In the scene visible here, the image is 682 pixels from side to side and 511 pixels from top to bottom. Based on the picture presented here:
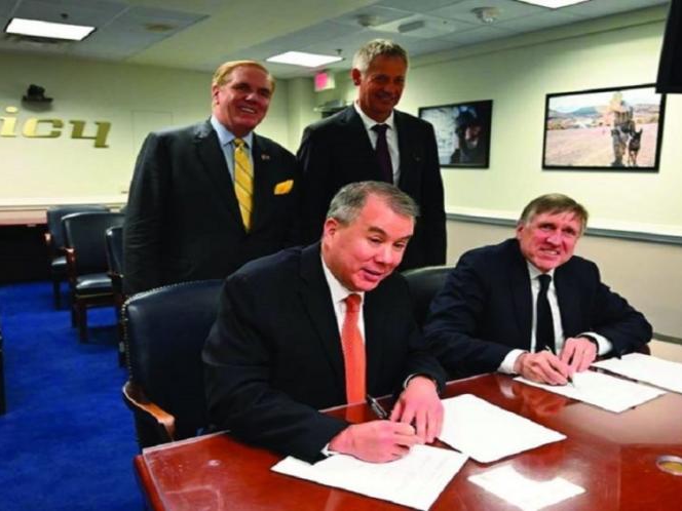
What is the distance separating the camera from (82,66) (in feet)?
24.4

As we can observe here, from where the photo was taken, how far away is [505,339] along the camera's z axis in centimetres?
186

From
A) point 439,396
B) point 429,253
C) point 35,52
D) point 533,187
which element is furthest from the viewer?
point 35,52

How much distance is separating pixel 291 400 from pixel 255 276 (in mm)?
319

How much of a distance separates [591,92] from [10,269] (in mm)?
6480

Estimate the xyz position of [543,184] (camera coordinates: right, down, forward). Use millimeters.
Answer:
(1898, -668, 5332)

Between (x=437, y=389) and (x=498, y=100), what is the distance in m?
4.82

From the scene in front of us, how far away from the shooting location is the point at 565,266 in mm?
1951

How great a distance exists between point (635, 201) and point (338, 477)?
14.4ft

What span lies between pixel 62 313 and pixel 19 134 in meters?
2.93

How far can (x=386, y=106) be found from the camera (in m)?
2.35

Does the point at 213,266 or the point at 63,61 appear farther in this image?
the point at 63,61

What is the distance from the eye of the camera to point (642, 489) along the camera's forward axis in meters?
1.02

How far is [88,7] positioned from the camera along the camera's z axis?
16.1 ft

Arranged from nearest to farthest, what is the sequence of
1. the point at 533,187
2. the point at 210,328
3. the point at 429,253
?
the point at 210,328 → the point at 429,253 → the point at 533,187

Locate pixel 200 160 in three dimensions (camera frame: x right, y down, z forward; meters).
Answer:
(-0.53, -0.36, 2.24)

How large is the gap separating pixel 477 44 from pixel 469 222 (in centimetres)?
180

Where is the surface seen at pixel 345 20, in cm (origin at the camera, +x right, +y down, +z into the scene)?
(4, -206, 508)

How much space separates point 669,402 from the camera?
143cm

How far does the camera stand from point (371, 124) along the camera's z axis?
7.95ft

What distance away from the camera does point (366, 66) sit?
90.7 inches

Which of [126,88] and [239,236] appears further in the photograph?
[126,88]

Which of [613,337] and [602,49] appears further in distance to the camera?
[602,49]
